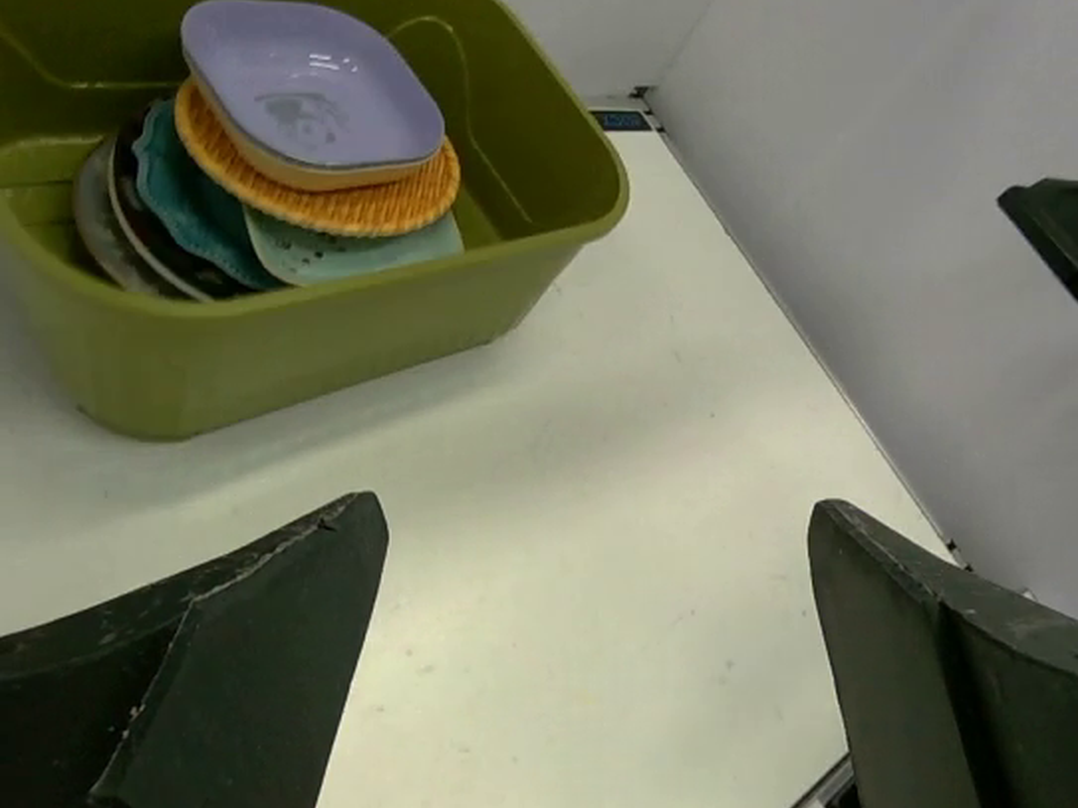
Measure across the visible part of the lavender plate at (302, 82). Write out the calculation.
True size ≈ 14.7 cm
Opposite edges: (198, 80), (429, 96)
Apparent size = √((429 − 198)² + (96 − 80)²) = 232 px
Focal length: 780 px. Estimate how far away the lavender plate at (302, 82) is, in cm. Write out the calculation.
Distance = focal length × true size / apparent size = 780 × 14.7 / 232 = 49.4 cm
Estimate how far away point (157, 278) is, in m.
0.457
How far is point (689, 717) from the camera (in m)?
0.561
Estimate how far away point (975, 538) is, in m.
0.848
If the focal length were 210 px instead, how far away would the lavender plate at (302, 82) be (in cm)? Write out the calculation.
Distance = focal length × true size / apparent size = 210 × 14.7 / 232 = 13.3 cm
